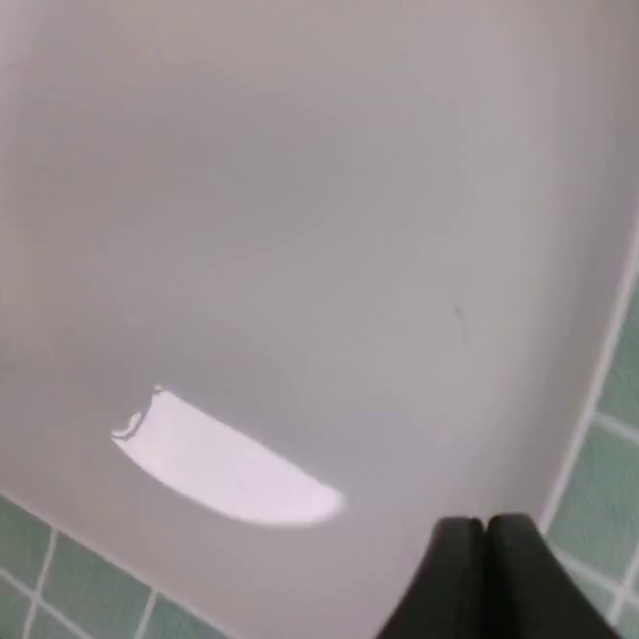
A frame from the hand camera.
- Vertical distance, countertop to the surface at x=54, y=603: 0.0 cm
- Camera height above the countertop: 24.3 cm
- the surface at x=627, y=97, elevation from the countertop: 1.8 cm
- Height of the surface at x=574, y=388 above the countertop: 1.6 cm
